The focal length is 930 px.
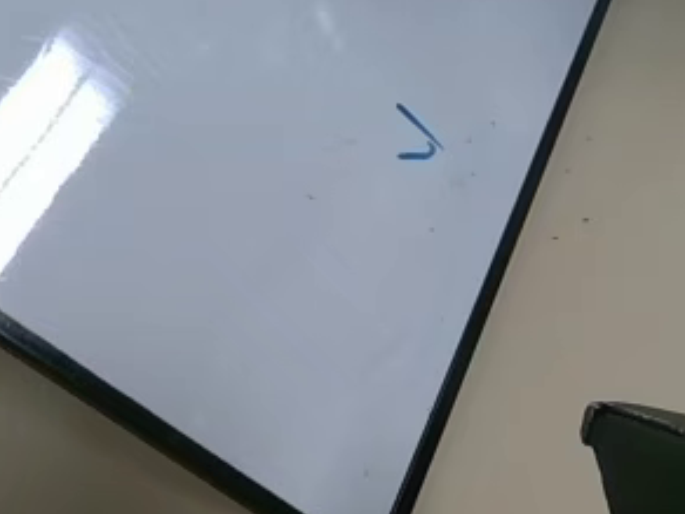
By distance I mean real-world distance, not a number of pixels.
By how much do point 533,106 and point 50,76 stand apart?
14.0 centimetres

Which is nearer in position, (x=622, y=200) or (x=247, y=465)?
(x=247, y=465)

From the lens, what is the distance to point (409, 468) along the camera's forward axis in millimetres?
209

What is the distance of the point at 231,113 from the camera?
22.4 cm

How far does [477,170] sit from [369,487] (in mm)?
95

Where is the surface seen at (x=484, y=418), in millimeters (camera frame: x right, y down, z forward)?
(33, 39, 224)

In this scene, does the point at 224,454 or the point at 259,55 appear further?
the point at 259,55

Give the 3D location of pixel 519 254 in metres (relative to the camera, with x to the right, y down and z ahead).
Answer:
(0.046, 0.000, 0.256)

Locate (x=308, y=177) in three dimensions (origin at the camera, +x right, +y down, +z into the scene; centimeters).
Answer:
(-0.9, -1.9, 22.8)

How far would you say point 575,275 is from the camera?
250 mm

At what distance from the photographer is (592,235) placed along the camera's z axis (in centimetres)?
25.9

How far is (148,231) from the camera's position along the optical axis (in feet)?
0.66

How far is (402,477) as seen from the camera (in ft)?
0.68

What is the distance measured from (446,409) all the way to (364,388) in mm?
22

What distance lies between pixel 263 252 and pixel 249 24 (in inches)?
2.47

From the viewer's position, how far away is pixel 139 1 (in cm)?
22.4

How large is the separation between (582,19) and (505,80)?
0.05 meters

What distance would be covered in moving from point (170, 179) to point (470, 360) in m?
0.08

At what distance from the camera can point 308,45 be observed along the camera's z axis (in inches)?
9.68

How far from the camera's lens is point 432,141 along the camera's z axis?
9.98 inches
